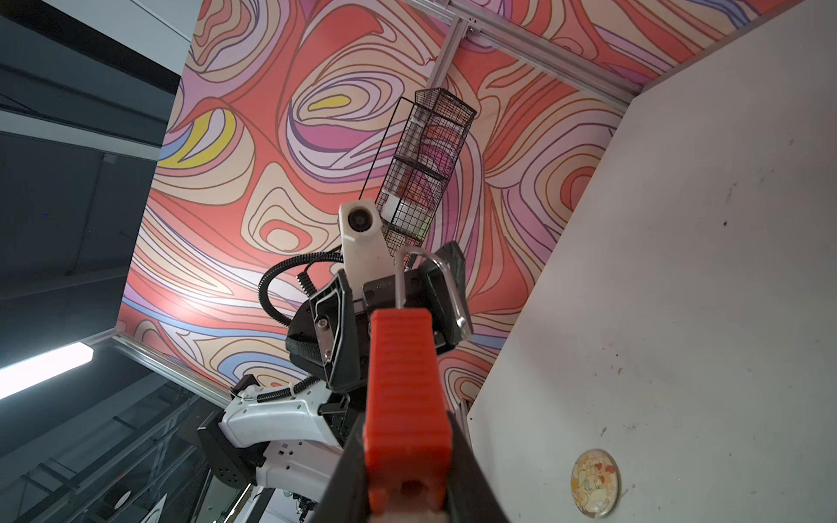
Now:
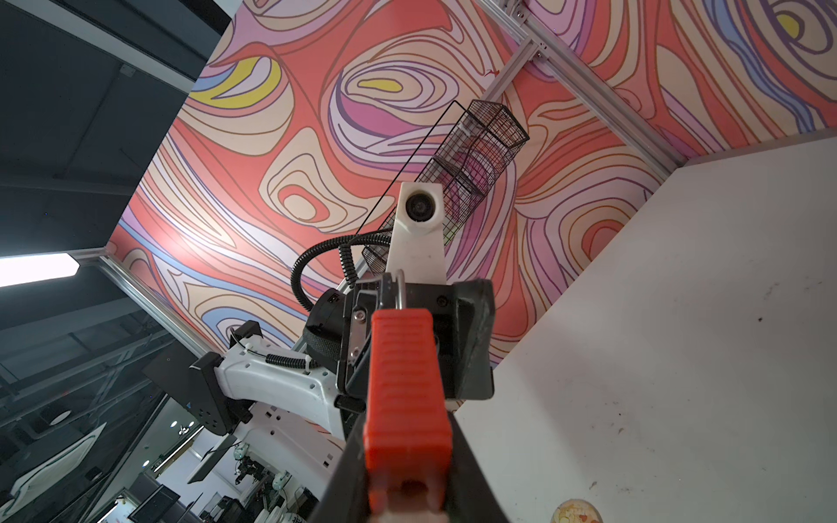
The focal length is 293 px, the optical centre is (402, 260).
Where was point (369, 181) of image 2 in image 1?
[340, 196]
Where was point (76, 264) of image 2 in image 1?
[90, 350]
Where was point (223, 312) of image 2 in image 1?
[236, 358]
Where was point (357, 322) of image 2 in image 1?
moved
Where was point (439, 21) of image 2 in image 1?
[369, 27]
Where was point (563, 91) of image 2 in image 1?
[505, 57]
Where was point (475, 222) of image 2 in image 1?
[452, 206]
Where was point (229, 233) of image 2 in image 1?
[224, 282]
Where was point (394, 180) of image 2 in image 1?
[363, 189]
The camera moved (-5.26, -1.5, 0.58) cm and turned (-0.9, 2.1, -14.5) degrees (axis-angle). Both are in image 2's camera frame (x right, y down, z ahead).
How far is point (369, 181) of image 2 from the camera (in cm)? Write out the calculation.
In image 1: (340, 196)
Lens distortion: small
Without the rotation = (340, 196) rotated by (0.9, -2.1, 14.5) degrees = (347, 176)
Parallax in x = 347 - 369 = -22 px
Pixels from centre = 347 - 402 = -55 px
Depth = (focal length × move right - pixels from centre × move ahead) / parallax = (293 × (-5.26) - (-55) × 0.58) / (-22) = (-1541.18 - (-31.9)) / (-22) = -1509.28 / (-22) = 68.6 cm
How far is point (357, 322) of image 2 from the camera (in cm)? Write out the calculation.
In image 1: it moved, so can't triangulate
Depth by eye ≈ 18.1 cm
